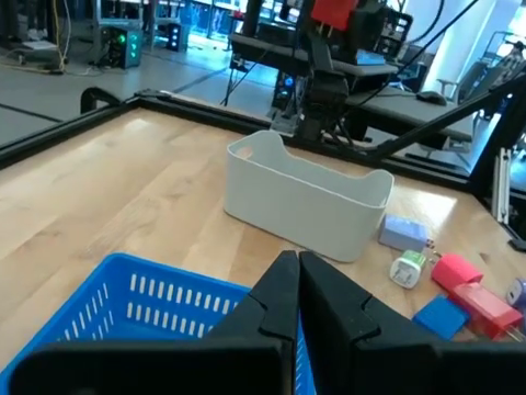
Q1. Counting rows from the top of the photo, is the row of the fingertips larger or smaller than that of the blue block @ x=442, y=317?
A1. The row number is smaller for the fingertips.

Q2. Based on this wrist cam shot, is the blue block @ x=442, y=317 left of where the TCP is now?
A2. no

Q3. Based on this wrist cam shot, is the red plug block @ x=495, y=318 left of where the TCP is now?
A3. no

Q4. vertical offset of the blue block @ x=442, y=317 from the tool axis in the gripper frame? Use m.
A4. Go 0.171 m down.

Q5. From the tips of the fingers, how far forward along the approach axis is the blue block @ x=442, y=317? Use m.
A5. Around 0.192 m to go.

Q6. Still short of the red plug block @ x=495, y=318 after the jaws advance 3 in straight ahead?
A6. yes

